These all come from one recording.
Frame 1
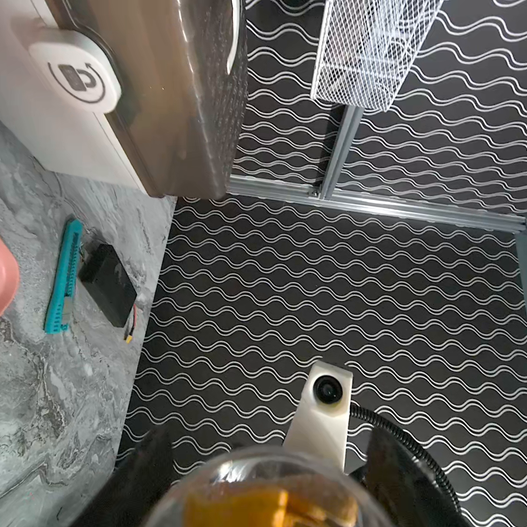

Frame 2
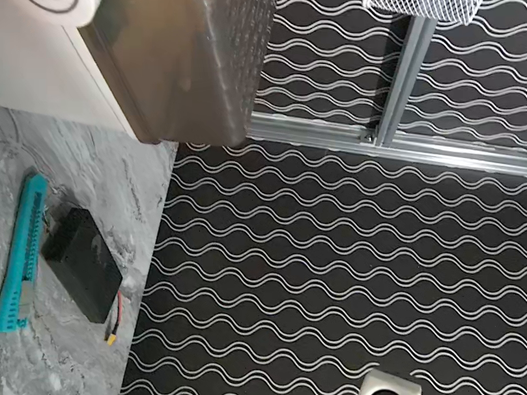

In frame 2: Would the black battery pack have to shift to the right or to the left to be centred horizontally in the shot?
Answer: Right.
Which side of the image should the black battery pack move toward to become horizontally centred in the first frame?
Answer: Right.
